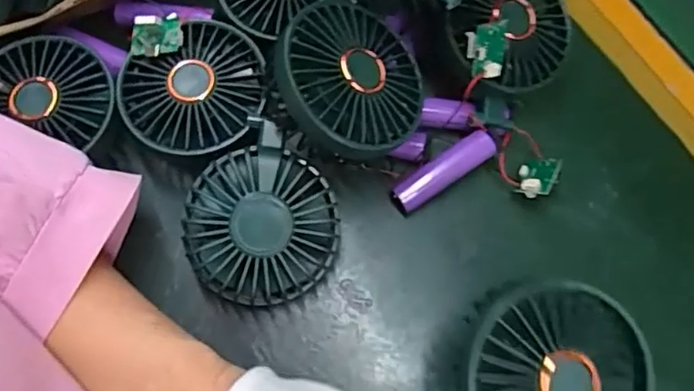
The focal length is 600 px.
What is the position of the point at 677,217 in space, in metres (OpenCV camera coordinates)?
(0.204, 0.013, 0.373)

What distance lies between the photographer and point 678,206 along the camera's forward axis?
0.375 meters

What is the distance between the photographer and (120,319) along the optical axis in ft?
0.964

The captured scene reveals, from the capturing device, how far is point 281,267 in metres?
0.318

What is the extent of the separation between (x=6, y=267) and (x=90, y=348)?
5.5 cm

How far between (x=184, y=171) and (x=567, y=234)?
0.239 metres

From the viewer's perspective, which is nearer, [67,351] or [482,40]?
[67,351]

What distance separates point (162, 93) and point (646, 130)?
307 mm

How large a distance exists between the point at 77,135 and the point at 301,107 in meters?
0.139

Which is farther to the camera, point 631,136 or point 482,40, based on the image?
point 631,136

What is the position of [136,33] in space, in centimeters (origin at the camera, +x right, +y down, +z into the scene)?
(-12.6, -9.7, 34.9)

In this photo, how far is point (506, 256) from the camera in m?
0.361

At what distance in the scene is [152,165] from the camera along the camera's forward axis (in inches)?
14.75

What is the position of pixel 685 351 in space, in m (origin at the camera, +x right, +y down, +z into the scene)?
(0.190, 0.087, 0.344)

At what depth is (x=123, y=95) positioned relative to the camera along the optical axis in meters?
0.341

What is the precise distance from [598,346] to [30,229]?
267 mm

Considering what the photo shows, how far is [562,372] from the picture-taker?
267 mm

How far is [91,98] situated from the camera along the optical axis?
34.3 cm

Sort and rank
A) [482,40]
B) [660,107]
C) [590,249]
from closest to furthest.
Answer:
[482,40] < [590,249] < [660,107]

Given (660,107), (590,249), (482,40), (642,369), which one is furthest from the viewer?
(660,107)

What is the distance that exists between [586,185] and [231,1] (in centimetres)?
24.8

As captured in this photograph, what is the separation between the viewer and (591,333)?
270 millimetres
